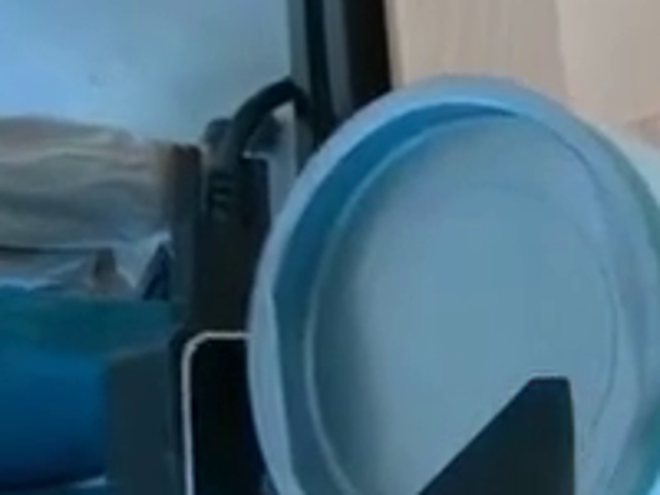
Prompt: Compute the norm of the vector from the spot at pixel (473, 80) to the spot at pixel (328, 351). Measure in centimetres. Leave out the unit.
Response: 5

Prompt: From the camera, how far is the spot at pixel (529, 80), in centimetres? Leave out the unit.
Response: 23

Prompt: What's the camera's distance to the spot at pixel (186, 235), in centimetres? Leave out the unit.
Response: 24

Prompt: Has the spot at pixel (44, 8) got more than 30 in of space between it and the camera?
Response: yes

